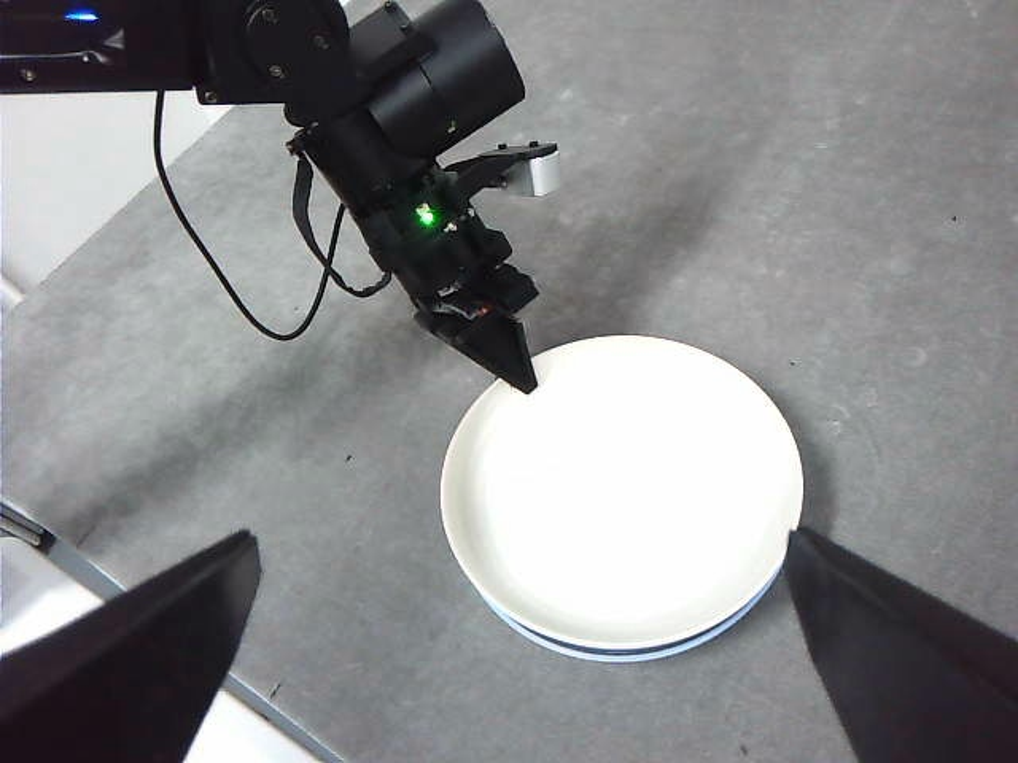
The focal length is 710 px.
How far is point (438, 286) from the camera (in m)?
0.409
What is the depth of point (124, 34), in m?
0.292
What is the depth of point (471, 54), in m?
0.353
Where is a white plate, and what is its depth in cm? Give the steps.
Location: (624, 499)
Opposite edges: (441, 493), (800, 493)
Span in pixels = 800 - 441 = 359 px
Real span: about 20.5 cm
Depth = focal length * real span / span in pixels = 710 * 20.5 / 359 = 40.5 cm
